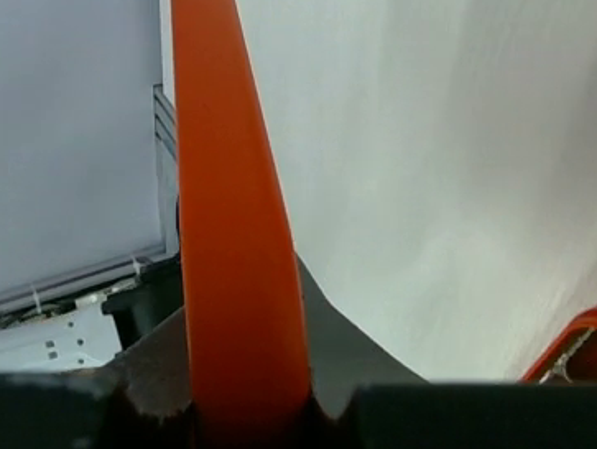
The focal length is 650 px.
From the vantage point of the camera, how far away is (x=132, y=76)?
0.785 metres

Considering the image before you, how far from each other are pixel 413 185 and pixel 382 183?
0.111 feet

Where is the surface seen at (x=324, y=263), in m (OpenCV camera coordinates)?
(0.021, 0.032, 0.534)

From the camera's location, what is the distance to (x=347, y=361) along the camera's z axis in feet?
0.273

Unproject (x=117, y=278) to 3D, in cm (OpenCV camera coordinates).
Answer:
(-26.9, 8.0, 95.4)

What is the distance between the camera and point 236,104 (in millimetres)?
95

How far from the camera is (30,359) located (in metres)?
0.568

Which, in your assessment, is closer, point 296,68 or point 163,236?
point 296,68

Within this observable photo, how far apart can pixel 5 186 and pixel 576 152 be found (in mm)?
707

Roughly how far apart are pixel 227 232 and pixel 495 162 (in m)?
0.273

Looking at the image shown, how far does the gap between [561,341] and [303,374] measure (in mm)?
203

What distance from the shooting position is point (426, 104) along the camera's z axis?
0.360 metres

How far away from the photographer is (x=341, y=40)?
1.357 ft

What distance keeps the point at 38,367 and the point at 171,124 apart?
34.9 centimetres

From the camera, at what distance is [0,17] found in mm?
655

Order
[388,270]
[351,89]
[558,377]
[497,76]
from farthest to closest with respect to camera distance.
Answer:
[388,270], [351,89], [497,76], [558,377]

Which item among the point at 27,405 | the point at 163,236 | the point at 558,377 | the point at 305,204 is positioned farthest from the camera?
the point at 163,236

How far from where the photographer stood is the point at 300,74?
0.475m

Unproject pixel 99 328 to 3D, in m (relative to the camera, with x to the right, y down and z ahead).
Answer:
(-0.176, 0.091, 0.570)

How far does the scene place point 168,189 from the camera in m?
0.890

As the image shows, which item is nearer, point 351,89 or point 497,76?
point 497,76

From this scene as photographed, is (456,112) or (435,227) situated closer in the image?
(456,112)

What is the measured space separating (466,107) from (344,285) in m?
0.215
